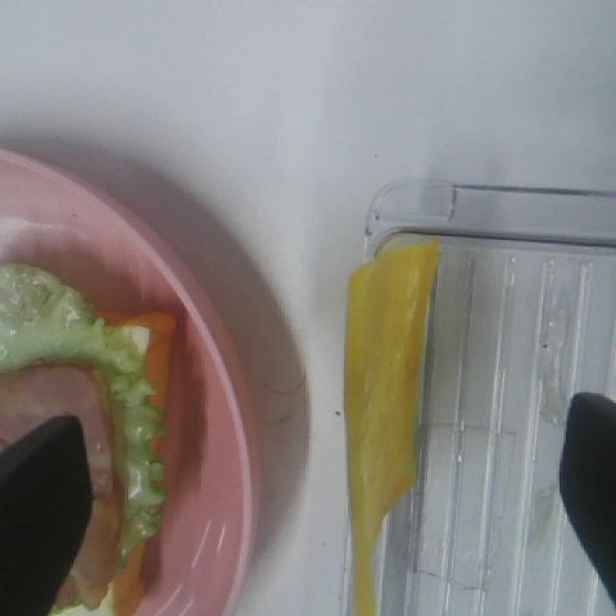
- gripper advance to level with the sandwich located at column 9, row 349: 8.3 centimetres.
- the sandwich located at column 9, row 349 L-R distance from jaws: 9.4 centimetres to the left.
